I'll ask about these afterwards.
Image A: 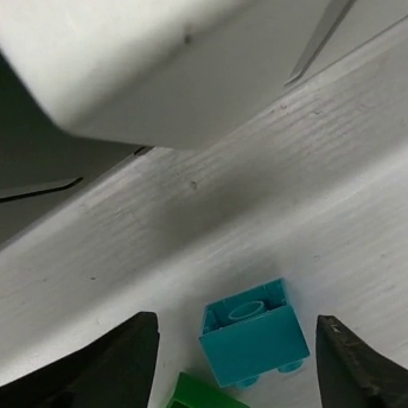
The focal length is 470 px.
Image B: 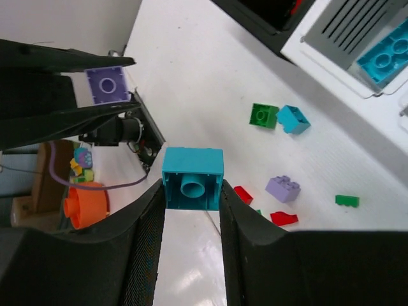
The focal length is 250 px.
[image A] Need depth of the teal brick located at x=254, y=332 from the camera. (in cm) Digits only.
14.7
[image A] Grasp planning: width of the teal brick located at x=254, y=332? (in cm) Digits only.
3.1
